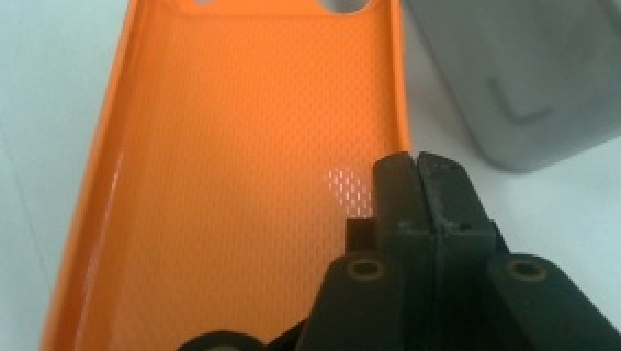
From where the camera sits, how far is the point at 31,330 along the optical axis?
0.577 feet

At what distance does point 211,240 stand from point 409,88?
11.0 centimetres

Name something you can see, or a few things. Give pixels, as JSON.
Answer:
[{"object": "grey translucent box", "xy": [608, 7]}, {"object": "orange phone case", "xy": [235, 159]}]

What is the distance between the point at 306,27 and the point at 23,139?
0.374ft

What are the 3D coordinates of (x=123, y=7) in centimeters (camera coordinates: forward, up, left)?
(19.8, 6.7, 7.3)

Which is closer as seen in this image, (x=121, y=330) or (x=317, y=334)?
(x=317, y=334)

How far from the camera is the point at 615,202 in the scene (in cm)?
17.7

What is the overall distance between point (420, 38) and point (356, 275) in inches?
5.69

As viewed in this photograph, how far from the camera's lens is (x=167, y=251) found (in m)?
0.110

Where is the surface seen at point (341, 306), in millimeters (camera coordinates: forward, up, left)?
(64, -17, -4)

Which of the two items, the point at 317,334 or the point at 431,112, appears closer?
the point at 317,334

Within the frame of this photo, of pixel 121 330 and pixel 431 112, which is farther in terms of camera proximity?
pixel 431 112

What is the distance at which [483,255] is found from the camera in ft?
0.244

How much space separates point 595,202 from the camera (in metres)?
0.177

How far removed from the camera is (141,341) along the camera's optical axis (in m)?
0.101

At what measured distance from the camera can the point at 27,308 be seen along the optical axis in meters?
0.177

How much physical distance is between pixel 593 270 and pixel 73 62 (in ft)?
0.708

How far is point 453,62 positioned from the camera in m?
0.172
